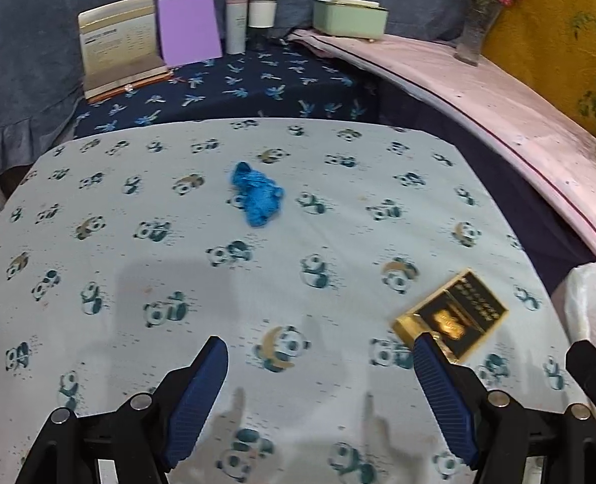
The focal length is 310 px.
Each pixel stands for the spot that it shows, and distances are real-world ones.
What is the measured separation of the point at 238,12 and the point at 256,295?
83.3 cm

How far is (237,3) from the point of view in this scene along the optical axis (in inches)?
26.02

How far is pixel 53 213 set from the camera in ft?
0.91

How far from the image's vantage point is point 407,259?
0.26m

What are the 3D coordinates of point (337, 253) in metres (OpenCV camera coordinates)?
(0.033, 0.009, 0.256)

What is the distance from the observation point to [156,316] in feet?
0.68

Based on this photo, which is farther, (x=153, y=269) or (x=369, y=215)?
(x=369, y=215)

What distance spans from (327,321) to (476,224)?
0.669 ft

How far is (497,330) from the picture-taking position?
0.21 m

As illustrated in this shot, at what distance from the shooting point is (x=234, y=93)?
0.55 meters

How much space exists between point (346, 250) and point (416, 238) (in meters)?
0.07

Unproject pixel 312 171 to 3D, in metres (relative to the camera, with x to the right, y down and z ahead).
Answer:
(0.016, -0.077, 0.329)

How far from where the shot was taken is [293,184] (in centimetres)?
31.3

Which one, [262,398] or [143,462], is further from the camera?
[262,398]

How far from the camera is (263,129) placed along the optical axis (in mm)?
390

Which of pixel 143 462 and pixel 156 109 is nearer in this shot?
pixel 143 462

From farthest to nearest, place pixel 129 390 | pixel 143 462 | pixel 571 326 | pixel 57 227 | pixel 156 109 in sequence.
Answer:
pixel 156 109 → pixel 57 227 → pixel 571 326 → pixel 129 390 → pixel 143 462

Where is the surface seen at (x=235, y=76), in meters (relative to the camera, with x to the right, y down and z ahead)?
(-0.146, -0.379, 0.627)

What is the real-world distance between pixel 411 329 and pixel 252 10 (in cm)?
90.7

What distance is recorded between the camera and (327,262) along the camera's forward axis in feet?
0.82

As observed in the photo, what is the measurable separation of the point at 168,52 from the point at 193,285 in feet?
2.40

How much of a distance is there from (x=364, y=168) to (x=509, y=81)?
2.997 ft

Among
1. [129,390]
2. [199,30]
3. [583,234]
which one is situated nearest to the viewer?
[129,390]
